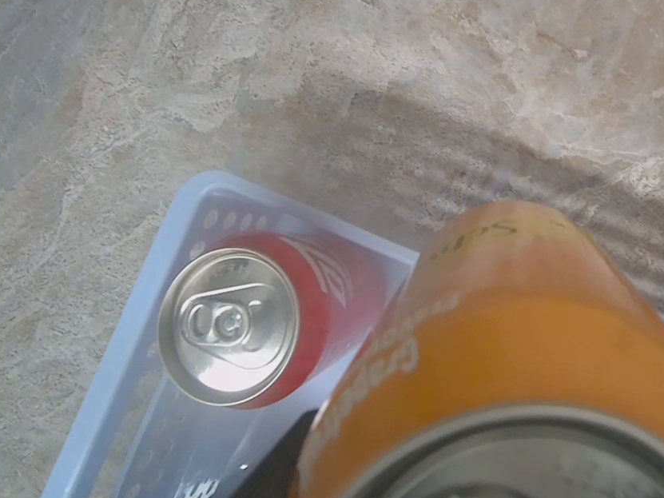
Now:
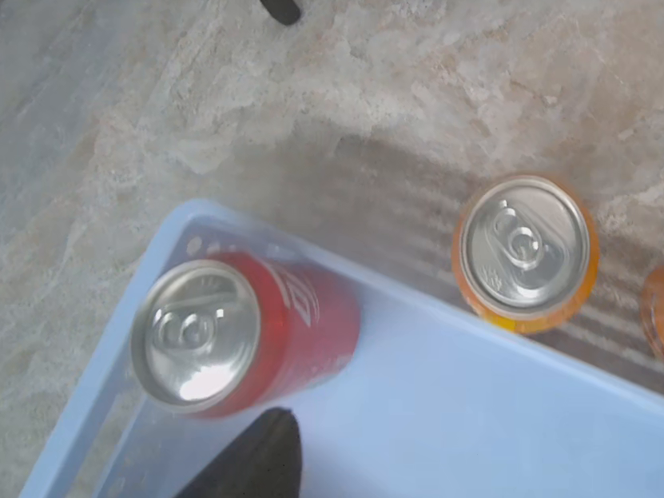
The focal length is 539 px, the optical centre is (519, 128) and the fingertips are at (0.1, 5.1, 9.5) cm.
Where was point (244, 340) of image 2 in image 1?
[282, 330]
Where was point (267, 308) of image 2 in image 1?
[304, 295]
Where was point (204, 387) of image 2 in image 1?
[243, 379]
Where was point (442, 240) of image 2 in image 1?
[467, 202]
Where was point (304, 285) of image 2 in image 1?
[337, 266]
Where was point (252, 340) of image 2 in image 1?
[291, 329]
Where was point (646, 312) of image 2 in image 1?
out of view
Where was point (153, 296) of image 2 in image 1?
[178, 283]
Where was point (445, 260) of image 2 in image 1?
[471, 225]
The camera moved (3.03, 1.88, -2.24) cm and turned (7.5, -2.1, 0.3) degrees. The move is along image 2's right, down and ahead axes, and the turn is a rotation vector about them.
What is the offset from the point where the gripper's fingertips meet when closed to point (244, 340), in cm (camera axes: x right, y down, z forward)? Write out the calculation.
Same point in image 1: (282, 330)
Lens distortion: small
Without the rotation = (282, 330) rotated by (-7.5, 2.1, -0.3) degrees = (293, 412)
Shift in y = 412 − 340 = 72 px
Pixels from centre = 412 − 128 = 284 px
Depth = (focal length × move down − pixels from centre × move ahead) ÷ shift = (539 × 1.88 − 284 × (-2.24)) ÷ 72 = (1013.32 − (-636.16)) ÷ 72 = 1649.48 ÷ 72 = 22.9 cm
Right of the camera ≈ -11.7 cm
Down from the camera ≈ 8.3 cm
From the fingertips = (right, down, depth) − fingertips = (-11.7, 8.3, 22.9) − (0.1, 5.1, 9.5) = (-11.8, 3.2, 13.4) cm
If I closed now, would that point be between the fingertips? no
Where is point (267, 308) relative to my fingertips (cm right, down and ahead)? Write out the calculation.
Same point in image 1: (304, 295)
Lens distortion: small
Without the rotation = (304, 295) rotated by (-7.5, 2.1, -0.3) degrees = (317, 374)
Shift in y = 374 − 308 = 66 px
Pixels from centre = 374 − 128 = 246 px
Depth = (focal length × move down − pixels from centre × move ahead) ÷ shift = (539 × 1.88 − 246 × (-2.24)) ÷ 66 = (1013.32 − (-551.04)) ÷ 66 = 1564.36 ÷ 66 = 23.7 cm
Right of the camera ≈ -11.0 cm
Down from the camera ≈ 7.3 cm
From the fingertips = (right, down, depth) − fingertips = (-11.0, 7.3, 23.7) − (0.1, 5.1, 9.5) = (-11.1, 2.2, 14.2) cm
If I closed now, would that point be between the fingertips? no
